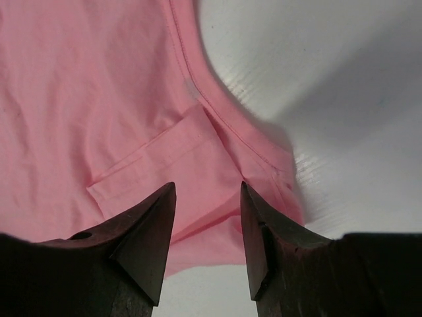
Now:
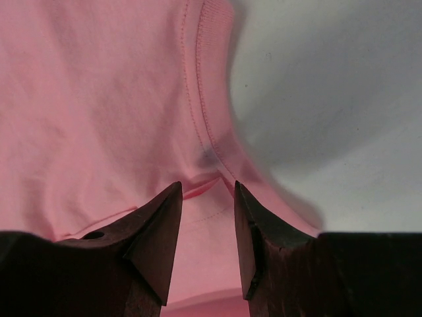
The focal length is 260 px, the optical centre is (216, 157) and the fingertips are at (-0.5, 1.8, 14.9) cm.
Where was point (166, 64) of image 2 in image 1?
[152, 14]
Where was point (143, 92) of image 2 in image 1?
[138, 38]
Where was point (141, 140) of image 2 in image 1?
[139, 76]
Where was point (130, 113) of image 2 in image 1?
[131, 55]
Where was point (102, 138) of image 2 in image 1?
[113, 76]
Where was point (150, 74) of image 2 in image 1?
[141, 24]
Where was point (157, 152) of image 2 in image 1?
[154, 89]
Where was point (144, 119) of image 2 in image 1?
[141, 58]
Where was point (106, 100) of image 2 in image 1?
[113, 44]
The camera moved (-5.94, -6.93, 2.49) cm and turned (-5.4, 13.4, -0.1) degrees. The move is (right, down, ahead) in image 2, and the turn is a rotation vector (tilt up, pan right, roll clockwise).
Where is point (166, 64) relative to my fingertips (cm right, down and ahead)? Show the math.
Match in image 1: (152, 14)
Lens distortion: small
Without the rotation = (152, 14) rotated by (5.4, -13.4, 0.1) degrees = (76, -36)
Shift in y = -36 - 64 = -100 px
Pixels from centre = -36 - 157 = -193 px
Depth = (focal length · move down - pixels from centre · move ahead) / shift = (260 · (-6.93) - (-193) · 2.49) / (-100) = (-1801.8 - (-480.57)) / (-100) = -1321.23 / (-100) = 13.2 cm
Right of the camera = (x - centre x) · depth / focal length = (166 - 216) · 13.2 / 260 = -2.5 cm
Down from the camera = (y - centre y) · depth / focal length = (64 - 157) · 13.2 / 260 = -4.7 cm
Offset = (right, down, depth) - fingertips = (-2.5, -4.7, 13.2) - (-0.5, 1.8, 14.9) = (-2.0, -6.5, -1.7) cm
If I closed now, would that point be between the fingertips? no
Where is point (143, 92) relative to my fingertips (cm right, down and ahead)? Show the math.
Match in image 1: (138, 38)
Lens distortion: small
Without the rotation = (138, 38) rotated by (5.4, -13.4, 0.1) degrees = (59, -9)
Shift in y = -9 - 92 = -101 px
Pixels from centre = -9 - 157 = -166 px
Depth = (focal length · move down - pixels from centre · move ahead) / shift = (260 · (-6.93) - (-166) · 2.49) / (-101) = (-1801.8 - (-413.34)) / (-101) = -1388.46 / (-101) = 13.7 cm
Right of the camera = (x - centre x) · depth / focal length = (143 - 216) · 13.7 / 260 = -3.8 cm
Down from the camera = (y - centre y) · depth / focal length = (92 - 157) · 13.7 / 260 = -3.4 cm
Offset = (right, down, depth) - fingertips = (-3.8, -3.4, 13.7) - (-0.5, 1.8, 14.9) = (-3.3, -5.2, -1.2) cm
If I closed now, would that point be between the fingertips? no
